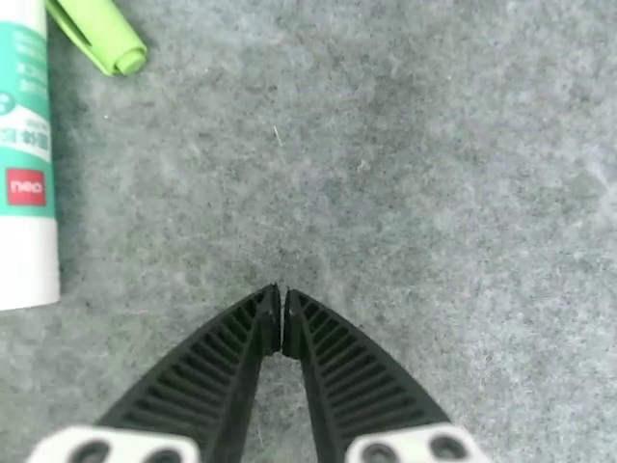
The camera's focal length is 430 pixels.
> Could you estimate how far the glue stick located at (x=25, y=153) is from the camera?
Approx. 10.5 cm
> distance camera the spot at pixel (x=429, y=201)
Approx. 14.2 cm
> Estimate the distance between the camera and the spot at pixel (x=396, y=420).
Approx. 8.1 cm
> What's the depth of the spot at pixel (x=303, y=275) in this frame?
Approx. 13.2 cm
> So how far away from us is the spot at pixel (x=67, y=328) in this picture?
Approx. 11.8 cm
